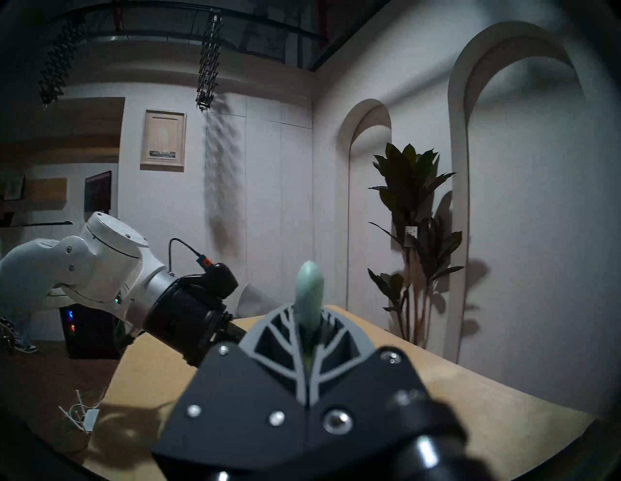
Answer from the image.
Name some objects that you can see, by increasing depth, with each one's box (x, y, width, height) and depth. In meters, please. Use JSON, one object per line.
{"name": "green potted plant", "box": [368, 143, 95, 204], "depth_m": 1.320}
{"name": "framed picture", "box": [141, 110, 45, 58], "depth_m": 2.053}

